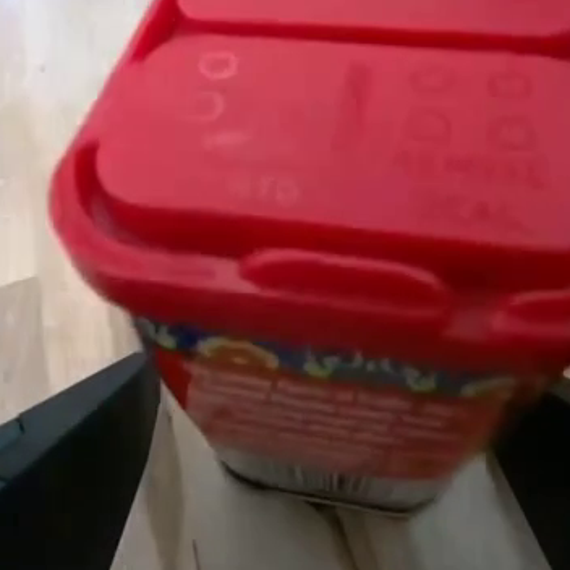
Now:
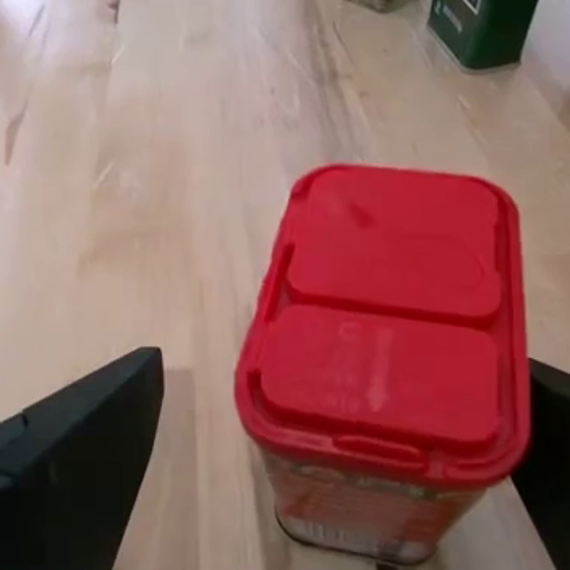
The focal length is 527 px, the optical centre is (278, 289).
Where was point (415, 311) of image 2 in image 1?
moved
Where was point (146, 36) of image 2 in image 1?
out of view
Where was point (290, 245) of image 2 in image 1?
moved
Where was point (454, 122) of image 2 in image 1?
out of view
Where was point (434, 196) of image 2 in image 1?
out of view
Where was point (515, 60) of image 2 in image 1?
out of view
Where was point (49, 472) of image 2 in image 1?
on the gripper
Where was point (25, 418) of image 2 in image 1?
on the gripper
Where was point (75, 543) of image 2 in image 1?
on the gripper
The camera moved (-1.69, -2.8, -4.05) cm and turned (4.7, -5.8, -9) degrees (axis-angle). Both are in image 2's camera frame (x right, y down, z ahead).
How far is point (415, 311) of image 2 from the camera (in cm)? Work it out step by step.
In image 1: it moved, so can't triangulate
Estimated depth ≈ 8.2 cm
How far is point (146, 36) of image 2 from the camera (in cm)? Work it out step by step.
In image 1: out of view, so can't triangulate
Estimated depth ≈ 32.1 cm
